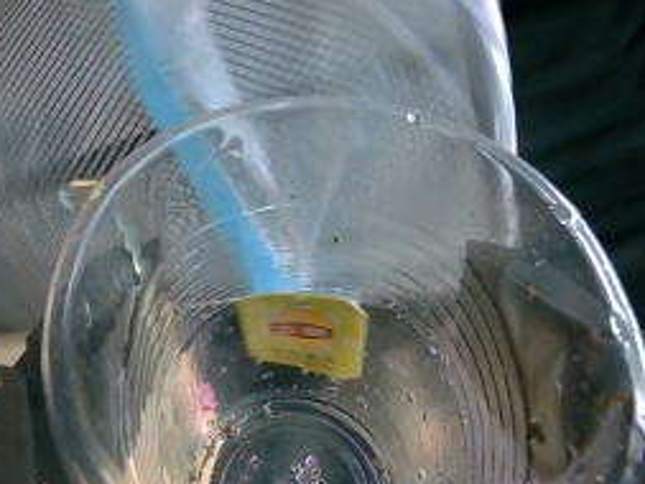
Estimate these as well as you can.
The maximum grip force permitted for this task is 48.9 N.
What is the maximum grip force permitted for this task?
48.9 N
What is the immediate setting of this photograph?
Beside a mesh bin.
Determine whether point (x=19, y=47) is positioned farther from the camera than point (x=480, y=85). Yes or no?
Yes.
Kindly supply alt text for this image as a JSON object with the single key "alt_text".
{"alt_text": "A clear plastic cup with a yellow tea tag, in front of a mesh bin with a plastic liner"}
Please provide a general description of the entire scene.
A clear plastic cup with droplets and small dark specks on it is seen from above in the foreground. A yellow tea tag with a red logo is visible at the cup. Behind it is a metal mesh bin with a clear plastic liner and a blue strip, and the area at the upper right is dark.
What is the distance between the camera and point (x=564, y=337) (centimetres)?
About 10.0cm.
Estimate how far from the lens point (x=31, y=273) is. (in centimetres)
About 23.9cm.
